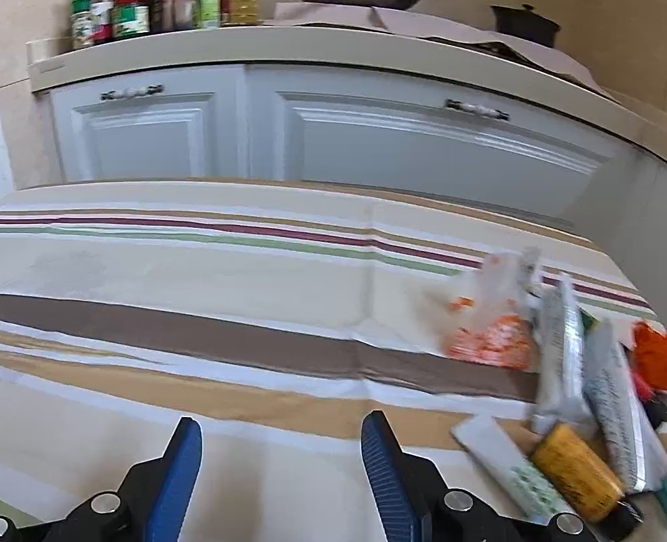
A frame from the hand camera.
range to the spot at column 547, row 355:
199 millimetres.
direct distance the spot at column 143, row 246–the spot at column 547, row 355:
292 millimetres.
the spot at column 46, row 508 ↔ the spot at column 205, row 90 distance:
641 millimetres.
the spot at column 46, row 508 z-depth:
107 millimetres.
depth excess of the spot at column 143, row 246 over the spot at column 516, row 329:
61 millimetres.
more remote of the spot at column 205, row 90 and the spot at column 579, row 421:
The spot at column 205, row 90.
Distance (the spot at column 516, row 329, the spot at column 579, row 421):
70 millimetres.
the spot at column 474, row 128 distance to camera:
646 millimetres.
